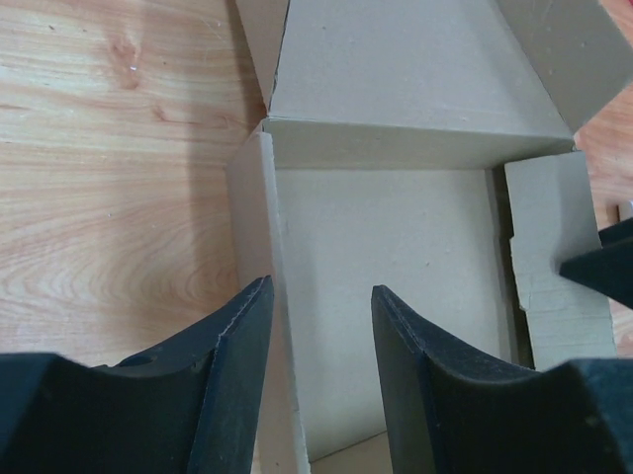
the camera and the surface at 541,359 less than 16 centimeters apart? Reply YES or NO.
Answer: NO
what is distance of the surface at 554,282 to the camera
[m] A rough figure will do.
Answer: 0.30 meters
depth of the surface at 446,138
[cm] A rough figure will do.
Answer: 24 centimeters
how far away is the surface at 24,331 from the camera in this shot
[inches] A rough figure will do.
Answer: 7 inches
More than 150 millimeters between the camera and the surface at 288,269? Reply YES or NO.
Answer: YES
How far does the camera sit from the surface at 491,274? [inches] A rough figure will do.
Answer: 13 inches
